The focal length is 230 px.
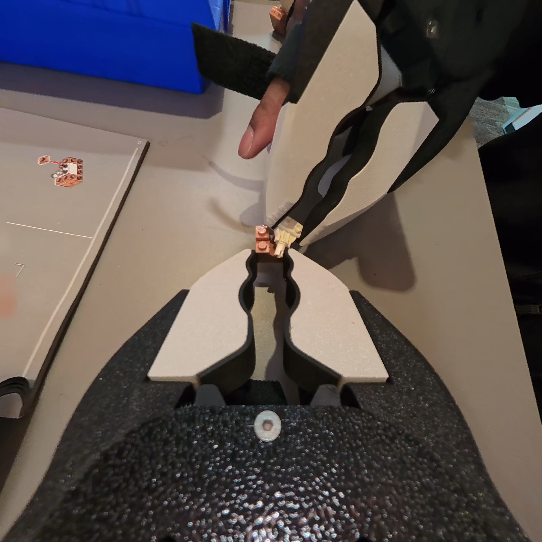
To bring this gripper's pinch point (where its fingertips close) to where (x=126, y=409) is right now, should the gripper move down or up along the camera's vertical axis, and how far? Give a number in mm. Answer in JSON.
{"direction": "down", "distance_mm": 44}

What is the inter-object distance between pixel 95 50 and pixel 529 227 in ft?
1.286

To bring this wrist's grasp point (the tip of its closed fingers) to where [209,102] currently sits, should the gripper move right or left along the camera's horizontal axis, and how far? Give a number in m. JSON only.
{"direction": "left", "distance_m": 0.058}

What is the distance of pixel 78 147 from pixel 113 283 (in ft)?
0.380

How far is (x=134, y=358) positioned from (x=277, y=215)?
8.8cm

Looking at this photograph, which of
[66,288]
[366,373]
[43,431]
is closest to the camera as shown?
[366,373]

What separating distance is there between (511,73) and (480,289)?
9.64 inches

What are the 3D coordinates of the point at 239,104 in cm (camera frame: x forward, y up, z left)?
(22.3, 16.3, 3.1)

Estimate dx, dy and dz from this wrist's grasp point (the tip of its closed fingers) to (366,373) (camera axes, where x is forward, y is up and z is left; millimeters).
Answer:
(-80, -39, -27)

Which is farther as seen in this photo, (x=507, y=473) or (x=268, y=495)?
(x=507, y=473)

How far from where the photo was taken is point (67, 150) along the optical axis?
17.2 cm

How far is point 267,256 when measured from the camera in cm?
13.2

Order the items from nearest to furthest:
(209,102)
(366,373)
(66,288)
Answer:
(366,373) < (66,288) < (209,102)

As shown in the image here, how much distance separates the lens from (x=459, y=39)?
0.323 feet

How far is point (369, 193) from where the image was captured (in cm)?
12.2

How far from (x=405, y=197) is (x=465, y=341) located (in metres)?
0.131

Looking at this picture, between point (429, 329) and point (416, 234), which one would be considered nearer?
point (429, 329)

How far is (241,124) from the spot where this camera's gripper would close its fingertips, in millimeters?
148

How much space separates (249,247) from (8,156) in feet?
0.607

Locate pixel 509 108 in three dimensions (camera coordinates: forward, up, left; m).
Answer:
(1.869, 1.335, -1.957)

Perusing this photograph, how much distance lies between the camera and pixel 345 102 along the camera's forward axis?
0.101 meters

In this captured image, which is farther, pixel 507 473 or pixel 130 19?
pixel 130 19

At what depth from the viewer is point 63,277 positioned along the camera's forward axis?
14.1 centimetres

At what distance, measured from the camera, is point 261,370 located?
5.62 inches

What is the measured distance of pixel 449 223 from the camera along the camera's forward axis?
0.211 metres

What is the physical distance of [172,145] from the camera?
0.193 metres

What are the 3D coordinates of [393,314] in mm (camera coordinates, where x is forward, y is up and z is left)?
(170, -33, -91)
